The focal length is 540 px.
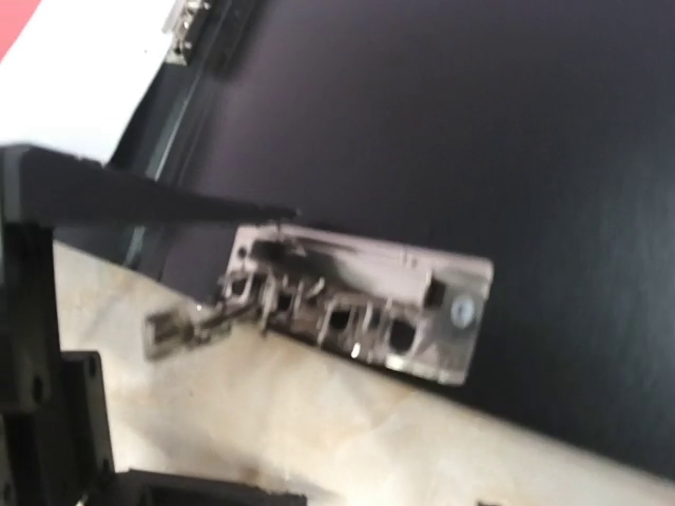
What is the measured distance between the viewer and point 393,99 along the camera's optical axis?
19.9 centimetres

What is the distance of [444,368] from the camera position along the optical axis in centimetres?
16.5

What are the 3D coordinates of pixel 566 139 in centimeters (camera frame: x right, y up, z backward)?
(7.4, 3.6, -16.0)

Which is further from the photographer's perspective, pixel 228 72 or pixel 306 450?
pixel 228 72

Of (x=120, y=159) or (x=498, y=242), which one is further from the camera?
(x=120, y=159)

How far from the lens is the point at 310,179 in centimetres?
21.1

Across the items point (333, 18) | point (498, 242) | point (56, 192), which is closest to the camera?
point (56, 192)

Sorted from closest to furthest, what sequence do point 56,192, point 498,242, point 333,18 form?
point 56,192, point 498,242, point 333,18

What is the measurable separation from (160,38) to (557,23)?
21.6 cm

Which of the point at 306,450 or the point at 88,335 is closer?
the point at 306,450

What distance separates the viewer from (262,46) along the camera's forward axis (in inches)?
9.66

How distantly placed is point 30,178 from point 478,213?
0.429 ft

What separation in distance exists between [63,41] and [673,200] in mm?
388

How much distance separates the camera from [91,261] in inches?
10.64

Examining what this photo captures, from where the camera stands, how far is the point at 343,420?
0.18 meters

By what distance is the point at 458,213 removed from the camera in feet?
0.57

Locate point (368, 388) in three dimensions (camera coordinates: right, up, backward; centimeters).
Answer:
(1.2, -4.6, -17.9)

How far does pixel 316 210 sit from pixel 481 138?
67 millimetres

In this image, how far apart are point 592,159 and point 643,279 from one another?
0.04 meters

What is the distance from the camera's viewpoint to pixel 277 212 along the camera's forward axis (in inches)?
6.12

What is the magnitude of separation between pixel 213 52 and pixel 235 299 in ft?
0.46

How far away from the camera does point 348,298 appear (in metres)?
0.18

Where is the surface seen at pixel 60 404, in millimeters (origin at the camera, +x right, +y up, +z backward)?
(-89, -49, -162)
